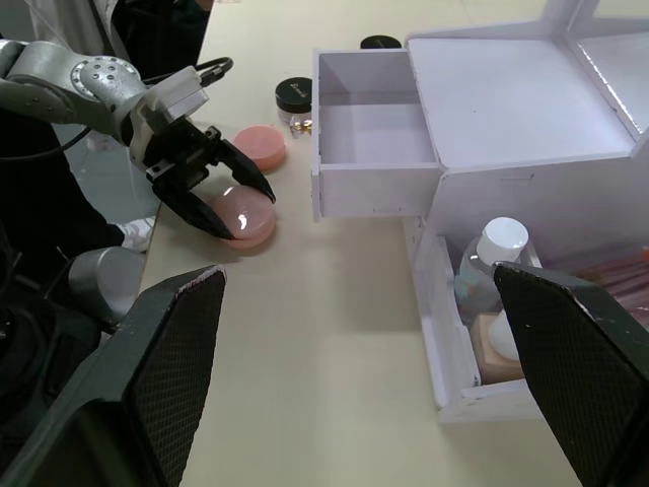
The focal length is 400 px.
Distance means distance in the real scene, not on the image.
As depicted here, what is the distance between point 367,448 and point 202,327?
0.22m

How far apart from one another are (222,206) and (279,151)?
0.288 ft

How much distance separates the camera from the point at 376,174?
0.818 feet

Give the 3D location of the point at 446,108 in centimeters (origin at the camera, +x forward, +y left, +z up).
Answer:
(27.3, -8.3, 9.1)

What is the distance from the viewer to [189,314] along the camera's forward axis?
0.253 feet

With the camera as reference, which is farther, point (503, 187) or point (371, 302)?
point (371, 302)

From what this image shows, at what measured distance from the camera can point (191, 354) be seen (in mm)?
76

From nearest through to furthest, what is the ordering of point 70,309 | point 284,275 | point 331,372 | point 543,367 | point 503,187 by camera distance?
point 543,367, point 503,187, point 331,372, point 284,275, point 70,309

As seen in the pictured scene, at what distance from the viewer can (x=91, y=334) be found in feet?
1.37

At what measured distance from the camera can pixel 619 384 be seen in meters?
0.06

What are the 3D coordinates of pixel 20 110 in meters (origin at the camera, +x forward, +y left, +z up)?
(0.360, 0.280, 0.119)

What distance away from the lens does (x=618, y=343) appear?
62 millimetres

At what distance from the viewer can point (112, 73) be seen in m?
0.35

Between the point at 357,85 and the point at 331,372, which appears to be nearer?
the point at 331,372

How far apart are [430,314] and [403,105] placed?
0.592 feet

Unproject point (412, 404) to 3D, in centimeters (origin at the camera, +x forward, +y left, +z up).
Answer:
(27.4, -5.9, -11.3)

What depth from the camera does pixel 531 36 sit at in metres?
0.32

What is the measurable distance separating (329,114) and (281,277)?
0.14 meters

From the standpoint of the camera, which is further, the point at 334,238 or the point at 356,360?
the point at 334,238

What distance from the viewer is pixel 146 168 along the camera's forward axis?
0.34 metres

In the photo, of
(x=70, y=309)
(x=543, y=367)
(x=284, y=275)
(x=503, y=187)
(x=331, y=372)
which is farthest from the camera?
(x=70, y=309)

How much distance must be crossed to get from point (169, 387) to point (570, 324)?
0.07 metres

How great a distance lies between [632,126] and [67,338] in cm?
49.6
